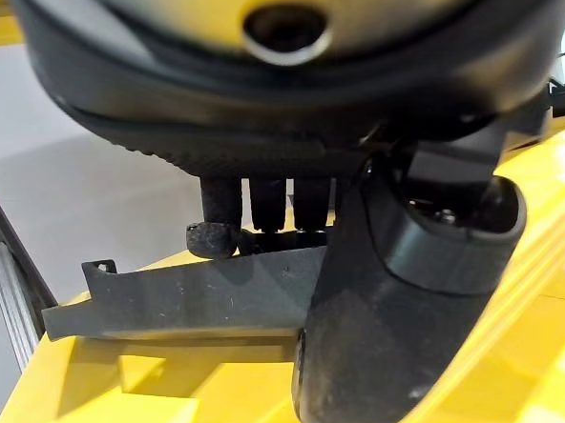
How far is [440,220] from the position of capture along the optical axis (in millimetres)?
60

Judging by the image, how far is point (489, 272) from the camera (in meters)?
0.061

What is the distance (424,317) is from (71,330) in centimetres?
16.9

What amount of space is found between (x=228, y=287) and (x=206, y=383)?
5.7 centimetres

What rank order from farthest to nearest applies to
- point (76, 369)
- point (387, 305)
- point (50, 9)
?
1. point (76, 369)
2. point (387, 305)
3. point (50, 9)

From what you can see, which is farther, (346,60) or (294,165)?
(294,165)

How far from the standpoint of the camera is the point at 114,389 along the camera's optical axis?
0.469 ft

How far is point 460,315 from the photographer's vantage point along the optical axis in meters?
0.065

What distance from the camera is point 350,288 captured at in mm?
74

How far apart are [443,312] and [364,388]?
0.032 m

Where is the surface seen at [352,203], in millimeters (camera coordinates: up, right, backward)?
(2, 18, -74)

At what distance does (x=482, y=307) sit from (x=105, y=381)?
0.571ft

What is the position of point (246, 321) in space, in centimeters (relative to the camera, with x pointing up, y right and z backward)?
(-4.3, -1.4, -11.1)

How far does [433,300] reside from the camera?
0.064 meters

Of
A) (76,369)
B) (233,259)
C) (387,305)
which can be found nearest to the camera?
(387,305)

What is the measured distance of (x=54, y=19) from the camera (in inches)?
1.82

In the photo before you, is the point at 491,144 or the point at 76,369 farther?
the point at 76,369

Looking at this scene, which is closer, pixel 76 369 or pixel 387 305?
pixel 387 305

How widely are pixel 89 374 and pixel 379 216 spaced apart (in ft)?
0.576

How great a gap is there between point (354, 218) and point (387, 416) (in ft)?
0.186

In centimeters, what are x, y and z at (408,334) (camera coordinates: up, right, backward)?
(-3.0, 3.1, -6.8)

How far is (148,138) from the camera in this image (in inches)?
2.62

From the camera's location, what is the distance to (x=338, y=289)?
7.8 cm
